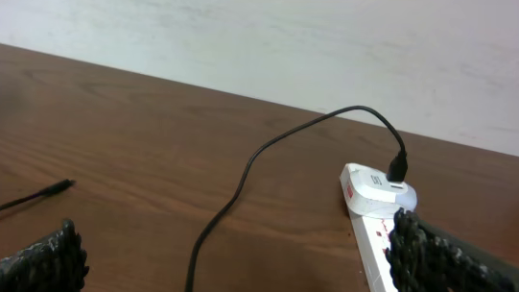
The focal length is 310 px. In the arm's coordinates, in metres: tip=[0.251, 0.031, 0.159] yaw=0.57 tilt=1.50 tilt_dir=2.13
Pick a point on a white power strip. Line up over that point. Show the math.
White power strip: at (371, 229)
Where the gripper would land: below the image
Offset right in the image ≈ 0.170 m
Offset up in the image ≈ 0.170 m
Image right, in the arm's axes = (cos(yaw), sin(yaw)) = (cos(0.57), sin(0.57)) = (0.842, 0.540)
Image up, in the arm's axes = (-sin(yaw), cos(yaw)) = (-0.540, 0.842)
Move = offset right × image right + offset up × image up = 0.170 × (0.842, 0.540) + 0.170 × (-0.540, 0.842) = (0.051, 0.235) m
Target = tip + move = (0.251, 0.031) + (0.051, 0.235) = (0.302, 0.266) m
Distance to move = √(0.051² + 0.235²) = 0.240 m
Already lined up (within 0.02 m)? 0.240 ≥ 0.02, so no
